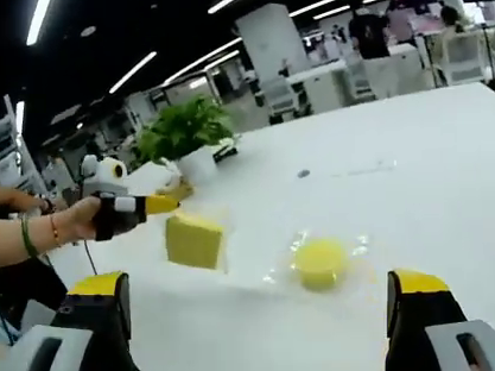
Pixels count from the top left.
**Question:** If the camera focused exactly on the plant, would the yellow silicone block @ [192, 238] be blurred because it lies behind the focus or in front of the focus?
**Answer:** in front of the focus

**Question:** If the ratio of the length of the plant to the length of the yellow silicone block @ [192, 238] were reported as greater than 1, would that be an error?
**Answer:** no

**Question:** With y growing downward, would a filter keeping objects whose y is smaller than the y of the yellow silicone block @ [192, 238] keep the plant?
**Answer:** yes

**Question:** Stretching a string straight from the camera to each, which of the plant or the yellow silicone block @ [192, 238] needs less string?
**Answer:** the yellow silicone block

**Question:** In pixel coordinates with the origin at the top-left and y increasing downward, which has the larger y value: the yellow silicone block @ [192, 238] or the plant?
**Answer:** the yellow silicone block

